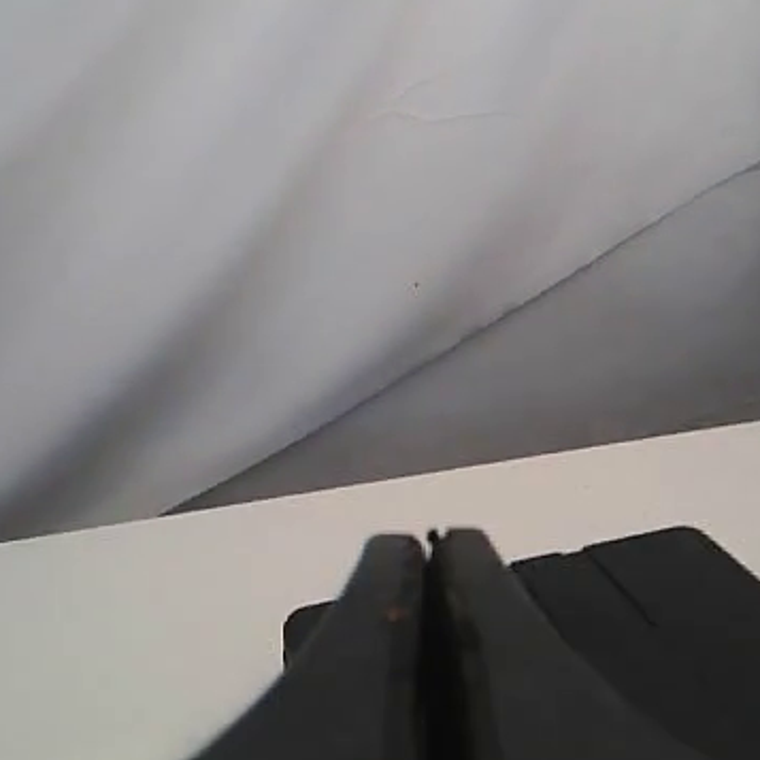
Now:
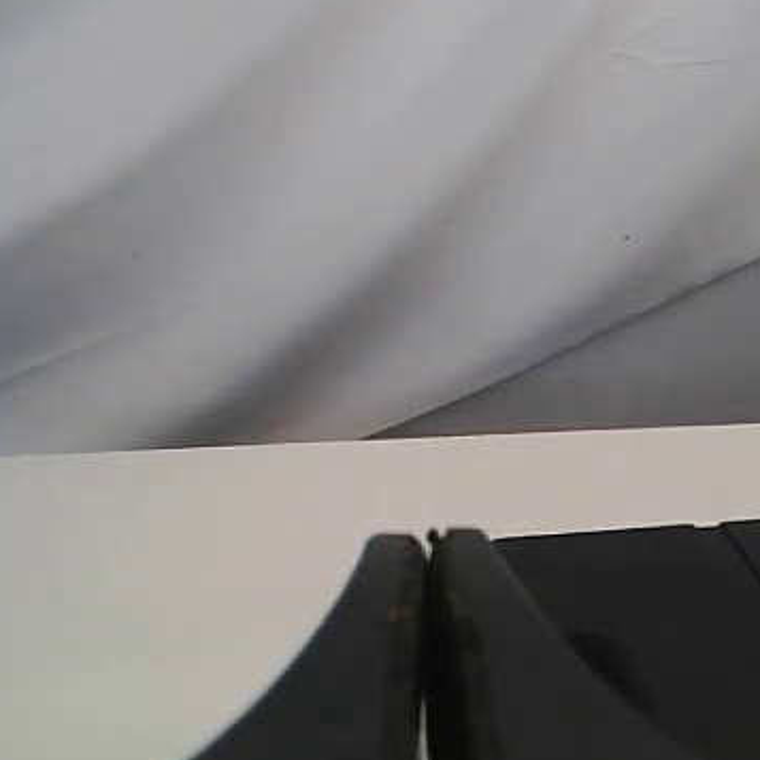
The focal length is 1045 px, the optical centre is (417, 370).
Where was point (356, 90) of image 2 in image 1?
[131, 161]
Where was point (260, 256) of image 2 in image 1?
[46, 335]
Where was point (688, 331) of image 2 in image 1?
[484, 368]
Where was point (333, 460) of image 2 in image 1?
[137, 541]
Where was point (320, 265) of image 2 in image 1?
[111, 338]
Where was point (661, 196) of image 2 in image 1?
[443, 243]
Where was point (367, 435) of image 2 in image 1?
[170, 508]
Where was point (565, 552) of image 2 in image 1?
hidden
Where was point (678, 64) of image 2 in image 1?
[445, 118]
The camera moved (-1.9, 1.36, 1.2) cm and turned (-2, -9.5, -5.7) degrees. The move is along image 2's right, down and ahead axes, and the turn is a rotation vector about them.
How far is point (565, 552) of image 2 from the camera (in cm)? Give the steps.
Match in image 1: hidden, so can't triangulate
Depth by eye ≈ 45.9 cm
